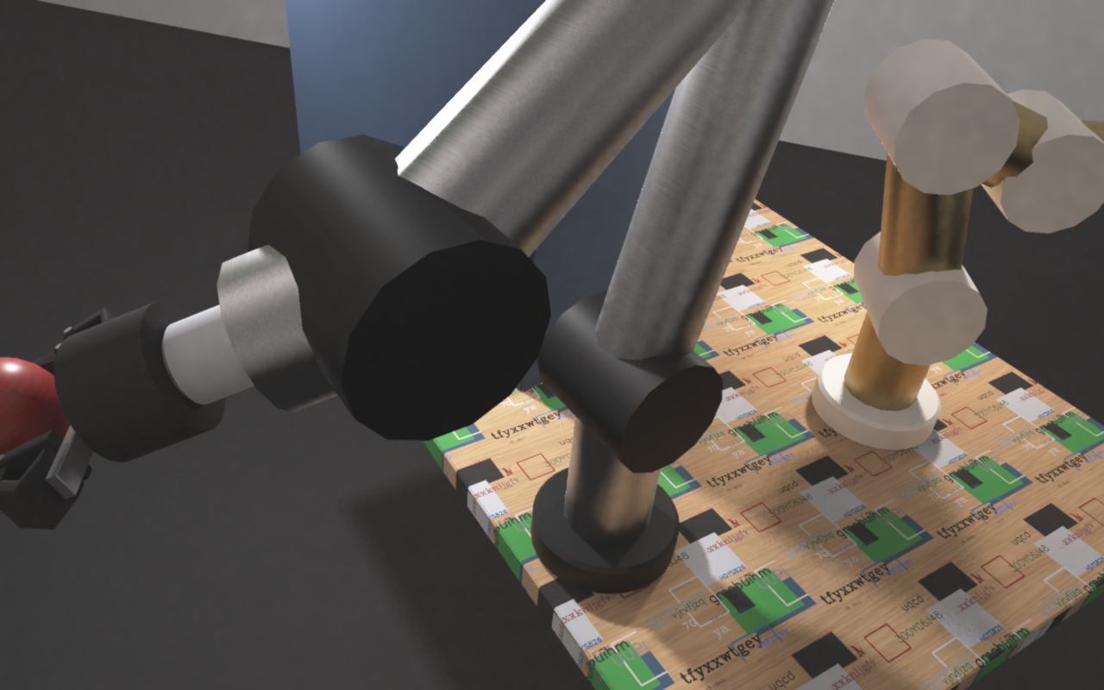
Point (956,345) lies at roughly 90.1 centimetres from the camera.
Looking through the camera, point (72,78) is about 326.8 centimetres away.
Checking point (504,77) against point (895,513), the farther from the camera turns out to be point (895,513).
The photo places point (24,536) at a depth of 161.3 centimetres.
Between point (868,434) and point (453,664), the greater distance from the camera belongs to point (453,664).
